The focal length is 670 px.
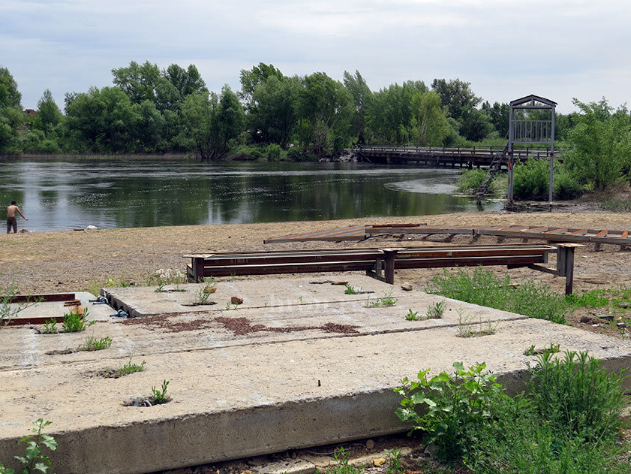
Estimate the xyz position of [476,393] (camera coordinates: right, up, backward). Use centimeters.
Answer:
(101, -99, -425)

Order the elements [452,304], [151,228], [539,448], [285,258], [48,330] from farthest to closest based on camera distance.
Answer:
1. [151,228]
2. [285,258]
3. [452,304]
4. [48,330]
5. [539,448]

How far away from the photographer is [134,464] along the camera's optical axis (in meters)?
3.72

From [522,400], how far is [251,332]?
2.54 meters

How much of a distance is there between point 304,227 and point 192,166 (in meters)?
58.2

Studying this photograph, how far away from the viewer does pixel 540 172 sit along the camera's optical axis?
34.8m

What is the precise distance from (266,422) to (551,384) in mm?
1934

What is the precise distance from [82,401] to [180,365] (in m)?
0.93

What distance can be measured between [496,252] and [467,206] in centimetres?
2365

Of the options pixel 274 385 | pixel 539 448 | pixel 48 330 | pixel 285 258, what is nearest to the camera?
pixel 539 448

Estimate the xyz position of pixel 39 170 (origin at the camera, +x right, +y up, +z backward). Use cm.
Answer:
(-2730, 660, -6663)

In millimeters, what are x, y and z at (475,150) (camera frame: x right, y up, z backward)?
(15370, 8298, -64698)

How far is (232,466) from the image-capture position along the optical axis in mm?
3944

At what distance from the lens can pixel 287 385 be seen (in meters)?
4.39

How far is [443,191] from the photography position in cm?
4191

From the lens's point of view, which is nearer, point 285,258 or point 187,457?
point 187,457

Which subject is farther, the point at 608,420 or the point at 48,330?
the point at 48,330

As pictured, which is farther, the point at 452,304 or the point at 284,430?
the point at 452,304

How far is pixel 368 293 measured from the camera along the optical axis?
26.0 feet

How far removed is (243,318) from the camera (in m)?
6.50

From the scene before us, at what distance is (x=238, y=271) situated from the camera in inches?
348

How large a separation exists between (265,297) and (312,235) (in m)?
9.00

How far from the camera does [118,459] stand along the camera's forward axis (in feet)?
12.1
